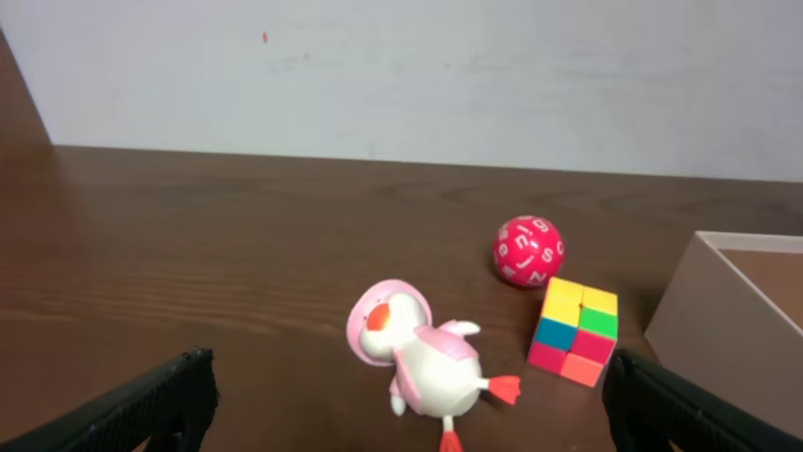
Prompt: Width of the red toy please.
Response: 59 mm

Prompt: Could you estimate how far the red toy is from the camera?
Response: 345 mm

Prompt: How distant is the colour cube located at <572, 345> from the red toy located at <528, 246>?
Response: 94 mm

